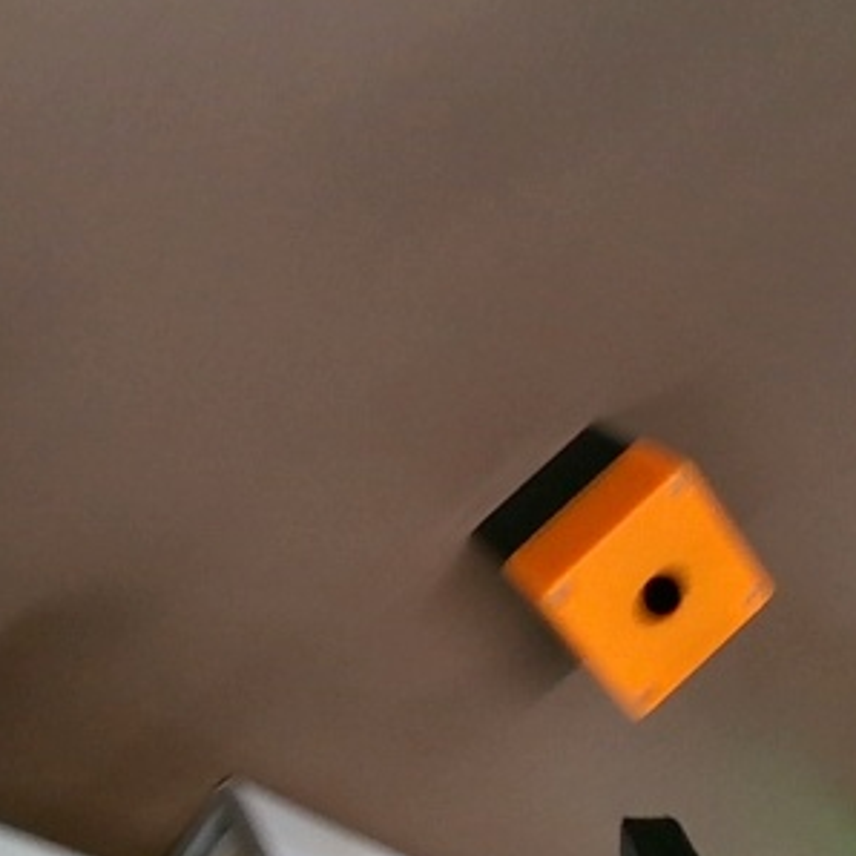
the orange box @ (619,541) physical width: 9.8 cm
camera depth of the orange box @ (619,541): 40.6 cm
